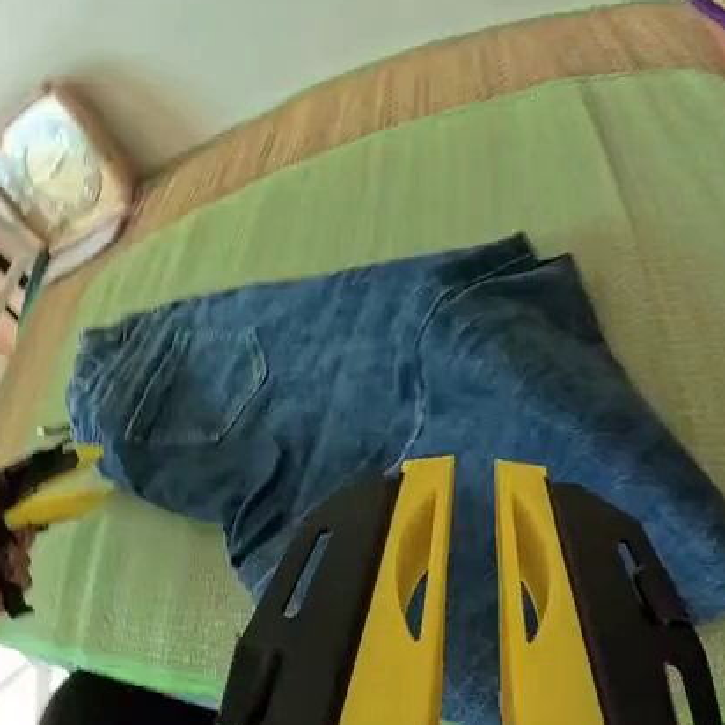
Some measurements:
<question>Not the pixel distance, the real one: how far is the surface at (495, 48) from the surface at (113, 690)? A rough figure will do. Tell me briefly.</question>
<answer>Just about 1068 millimetres.</answer>
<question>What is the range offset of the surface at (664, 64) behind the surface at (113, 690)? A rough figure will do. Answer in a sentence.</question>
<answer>It's 97 millimetres farther away.</answer>
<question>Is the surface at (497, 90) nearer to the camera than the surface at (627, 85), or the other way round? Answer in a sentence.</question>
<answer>The surface at (627, 85) is closest.</answer>
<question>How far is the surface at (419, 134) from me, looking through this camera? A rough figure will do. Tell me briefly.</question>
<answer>682 millimetres from the camera.</answer>
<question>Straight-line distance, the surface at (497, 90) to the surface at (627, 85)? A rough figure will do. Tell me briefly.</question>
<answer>About 185 millimetres.</answer>
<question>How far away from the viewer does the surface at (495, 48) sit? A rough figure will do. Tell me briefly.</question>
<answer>Around 753 millimetres.</answer>
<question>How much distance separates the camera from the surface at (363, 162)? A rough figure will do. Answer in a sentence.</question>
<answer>The depth is 705 millimetres.</answer>
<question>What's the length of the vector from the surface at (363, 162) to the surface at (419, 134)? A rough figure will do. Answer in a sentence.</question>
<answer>They're about 88 millimetres apart.</answer>
